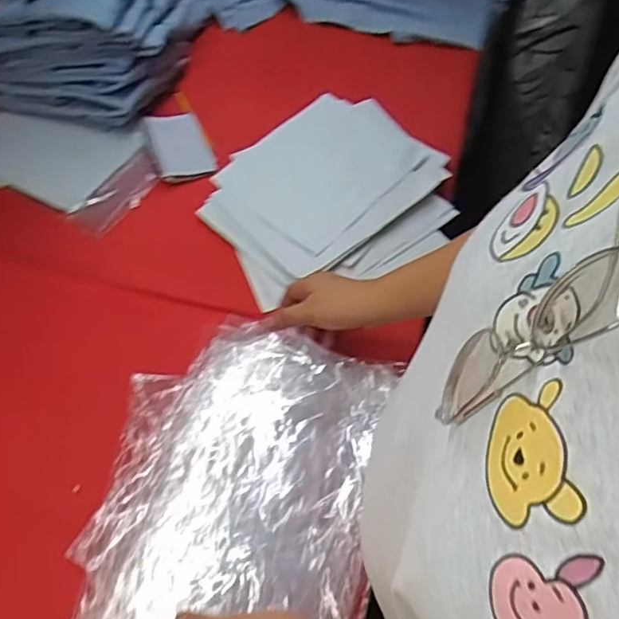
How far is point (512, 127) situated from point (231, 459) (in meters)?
1.09

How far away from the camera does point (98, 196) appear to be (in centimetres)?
82.5

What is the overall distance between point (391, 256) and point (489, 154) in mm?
709

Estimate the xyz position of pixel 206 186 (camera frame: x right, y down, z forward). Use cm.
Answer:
(-15.2, -18.1, 82.7)

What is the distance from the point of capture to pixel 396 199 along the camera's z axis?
31.88 inches

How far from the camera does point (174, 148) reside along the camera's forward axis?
962 millimetres

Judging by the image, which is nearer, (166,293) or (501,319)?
(501,319)

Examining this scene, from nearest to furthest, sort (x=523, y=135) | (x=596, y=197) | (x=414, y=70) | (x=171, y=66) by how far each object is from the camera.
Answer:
(x=596, y=197), (x=171, y=66), (x=414, y=70), (x=523, y=135)

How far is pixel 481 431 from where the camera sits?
0.27 m

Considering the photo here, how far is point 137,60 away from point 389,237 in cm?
46.0

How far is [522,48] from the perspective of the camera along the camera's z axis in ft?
3.94

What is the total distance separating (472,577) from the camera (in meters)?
0.24

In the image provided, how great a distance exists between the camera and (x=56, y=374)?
2.233ft

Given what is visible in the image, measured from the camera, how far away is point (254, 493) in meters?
0.59

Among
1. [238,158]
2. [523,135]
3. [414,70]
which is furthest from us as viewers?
[523,135]

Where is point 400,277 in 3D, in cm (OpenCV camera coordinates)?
(9.7, -3.4, 59.6)

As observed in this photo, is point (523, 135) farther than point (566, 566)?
Yes

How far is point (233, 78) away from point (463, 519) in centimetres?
103.1

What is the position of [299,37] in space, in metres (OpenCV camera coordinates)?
(-0.019, -0.530, 1.095)

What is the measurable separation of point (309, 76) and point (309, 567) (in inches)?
35.59

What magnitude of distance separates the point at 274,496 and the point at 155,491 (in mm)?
128

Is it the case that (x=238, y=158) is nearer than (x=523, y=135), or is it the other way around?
(x=238, y=158)

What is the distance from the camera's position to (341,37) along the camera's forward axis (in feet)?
3.61
